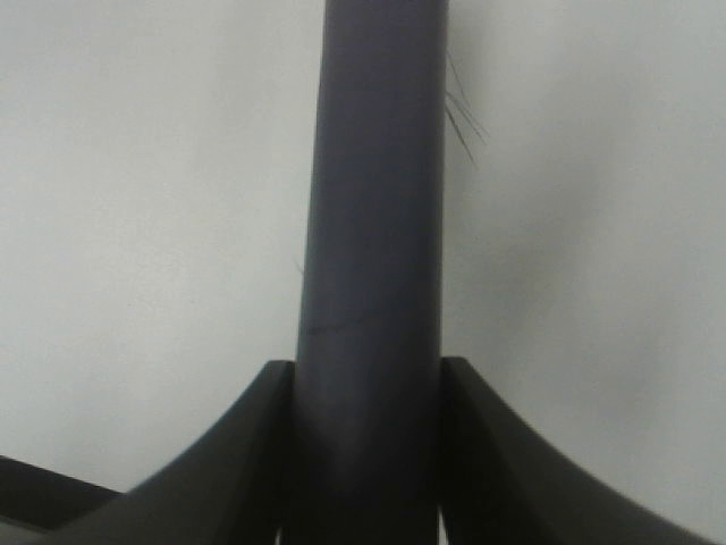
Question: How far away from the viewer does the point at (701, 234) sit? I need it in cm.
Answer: 29.1 cm.

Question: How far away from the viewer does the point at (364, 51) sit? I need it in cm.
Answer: 11.1 cm.

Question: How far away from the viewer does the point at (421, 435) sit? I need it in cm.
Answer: 9.9 cm.

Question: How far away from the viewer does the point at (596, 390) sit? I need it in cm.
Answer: 28.8 cm.

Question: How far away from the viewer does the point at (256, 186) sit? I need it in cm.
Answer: 27.6 cm.

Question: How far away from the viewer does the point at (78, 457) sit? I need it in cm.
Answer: 27.1 cm.

